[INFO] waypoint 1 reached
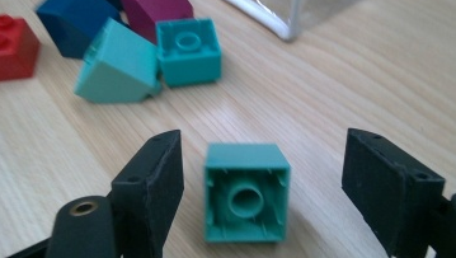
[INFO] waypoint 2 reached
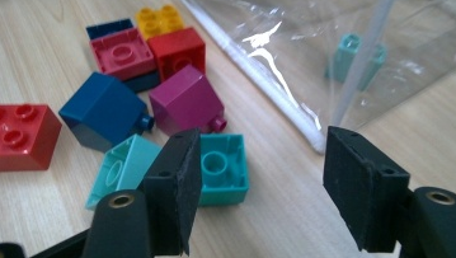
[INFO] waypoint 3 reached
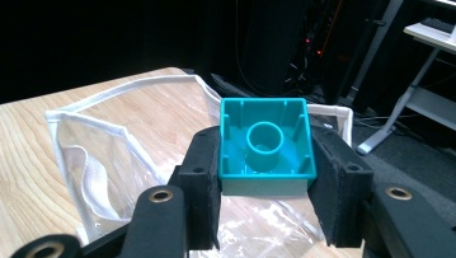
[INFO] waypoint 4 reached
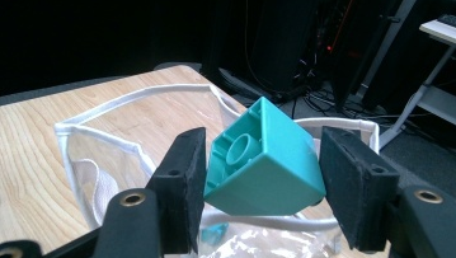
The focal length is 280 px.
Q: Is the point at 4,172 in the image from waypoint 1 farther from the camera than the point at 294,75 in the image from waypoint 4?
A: no
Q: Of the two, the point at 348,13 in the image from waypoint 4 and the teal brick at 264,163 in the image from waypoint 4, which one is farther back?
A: the point at 348,13 in the image from waypoint 4
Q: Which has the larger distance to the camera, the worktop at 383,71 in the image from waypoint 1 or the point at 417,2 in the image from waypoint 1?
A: the point at 417,2 in the image from waypoint 1
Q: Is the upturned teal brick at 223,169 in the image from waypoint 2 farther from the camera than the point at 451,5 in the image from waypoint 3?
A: no
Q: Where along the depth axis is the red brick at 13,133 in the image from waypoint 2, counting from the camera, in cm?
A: roughly 14.2 cm
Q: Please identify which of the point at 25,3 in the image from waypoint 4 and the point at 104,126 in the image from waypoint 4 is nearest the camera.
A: the point at 104,126 in the image from waypoint 4
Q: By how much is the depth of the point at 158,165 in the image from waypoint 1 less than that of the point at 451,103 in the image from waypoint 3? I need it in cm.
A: 152.3 cm
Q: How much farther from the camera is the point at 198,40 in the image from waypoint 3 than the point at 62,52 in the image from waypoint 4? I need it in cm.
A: 37.1 cm
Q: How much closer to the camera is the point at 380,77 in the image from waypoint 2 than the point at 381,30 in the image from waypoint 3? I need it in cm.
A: 162.9 cm
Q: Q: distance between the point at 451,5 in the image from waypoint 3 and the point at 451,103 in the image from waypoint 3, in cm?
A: roughly 55.9 cm
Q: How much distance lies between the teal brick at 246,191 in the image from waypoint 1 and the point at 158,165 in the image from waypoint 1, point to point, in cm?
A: roughly 3.4 cm
